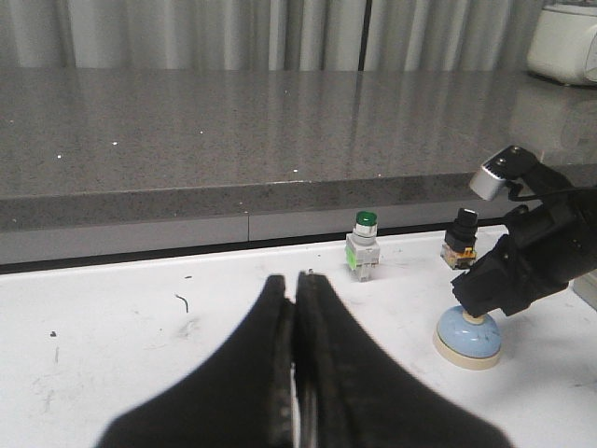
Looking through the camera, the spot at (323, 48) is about 117.7 centimetres away.
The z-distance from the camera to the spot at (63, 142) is 63.4 centimetres.
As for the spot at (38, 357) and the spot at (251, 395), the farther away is the spot at (38, 357).
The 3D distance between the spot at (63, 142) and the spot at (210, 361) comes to 64.6 centimetres.
